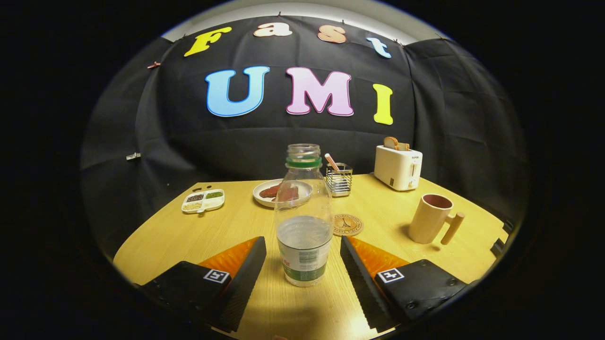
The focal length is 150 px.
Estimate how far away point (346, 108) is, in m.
0.70
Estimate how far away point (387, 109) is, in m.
0.78
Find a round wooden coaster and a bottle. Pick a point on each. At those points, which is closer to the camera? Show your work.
Round wooden coaster: at (347, 225), depth ≈ 32.1 cm
Bottle: at (303, 218), depth ≈ 12.8 cm
Comparison: 12.8 < 32.1
Answer: bottle
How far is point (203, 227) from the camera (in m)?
0.30
